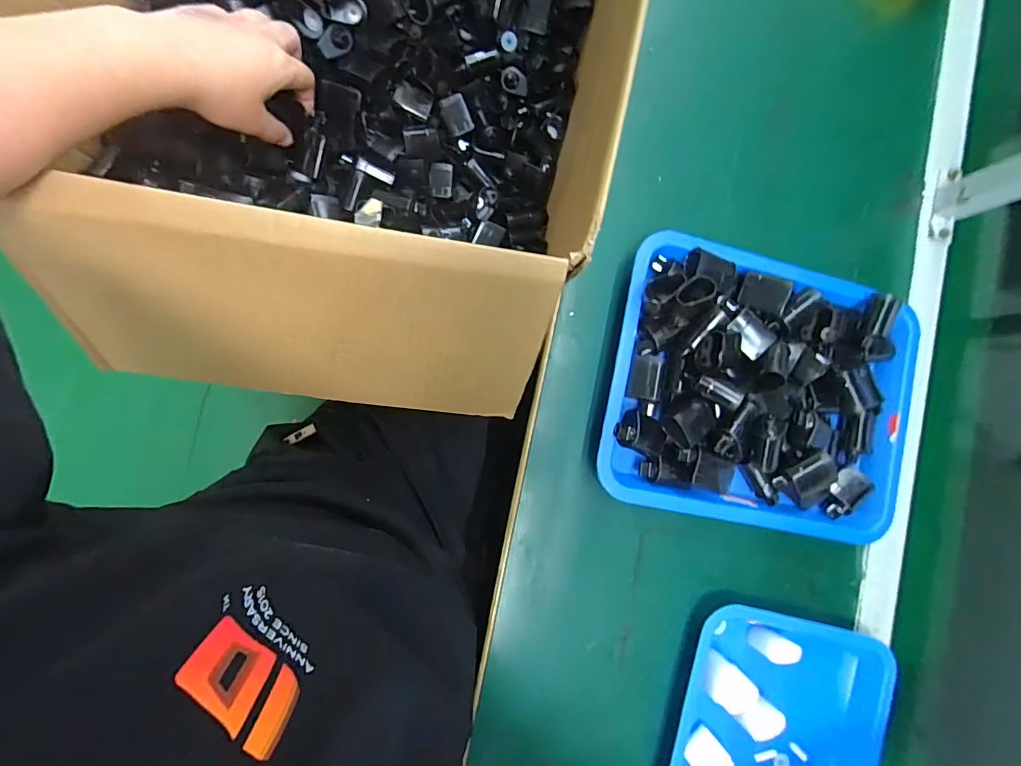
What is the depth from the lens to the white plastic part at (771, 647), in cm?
46.6
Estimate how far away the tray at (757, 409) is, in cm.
46.2
